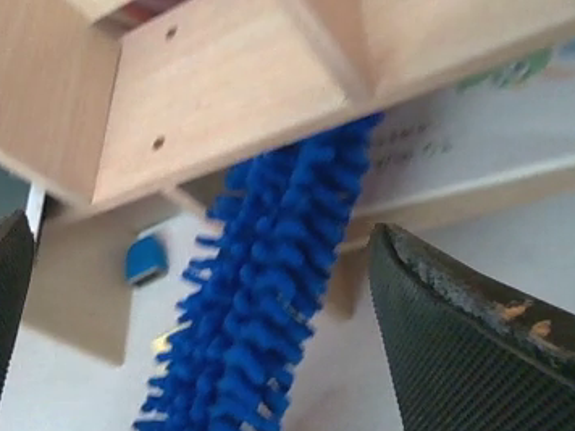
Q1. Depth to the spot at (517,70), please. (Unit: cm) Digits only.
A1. 40.6

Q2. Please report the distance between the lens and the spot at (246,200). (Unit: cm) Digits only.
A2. 35.7

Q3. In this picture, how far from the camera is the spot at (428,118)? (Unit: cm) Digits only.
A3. 42.5

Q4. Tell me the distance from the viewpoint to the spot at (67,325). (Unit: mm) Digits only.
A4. 598

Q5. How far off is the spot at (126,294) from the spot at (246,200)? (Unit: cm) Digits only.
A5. 37.2

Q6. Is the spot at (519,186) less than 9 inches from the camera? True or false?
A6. false

